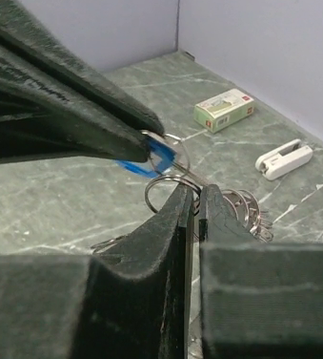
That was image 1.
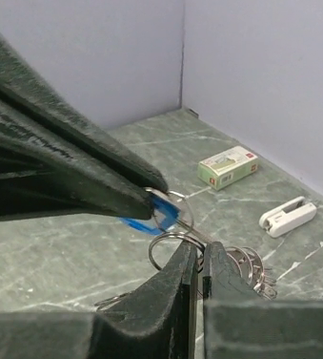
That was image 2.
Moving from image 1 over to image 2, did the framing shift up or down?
Up
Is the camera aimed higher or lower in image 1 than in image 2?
Lower
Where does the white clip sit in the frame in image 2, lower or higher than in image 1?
Lower
